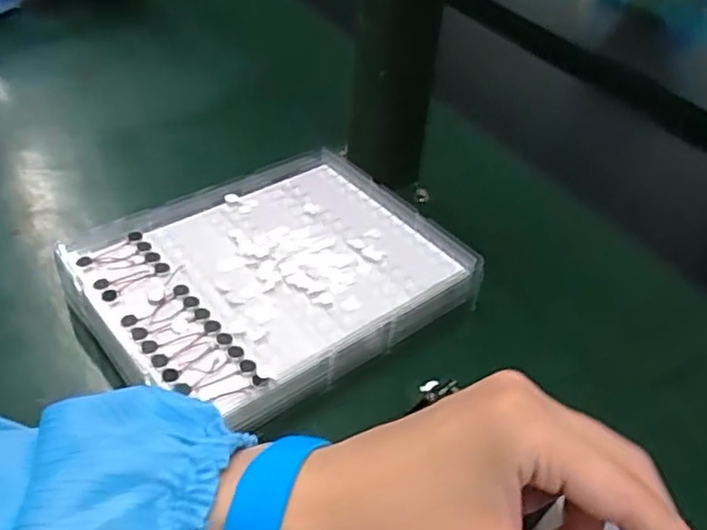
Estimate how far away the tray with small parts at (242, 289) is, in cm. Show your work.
Edges: (118, 375), (474, 251)
True size: about 24.1 cm
Size in the image = sqrt((474 - 118)^2 + (375 - 251)^2) = 377 px
Focal length: about 680 px
Distance from the camera = focal length * true size / size in the image = 680 * 24.1 / 377 = 43.5 cm
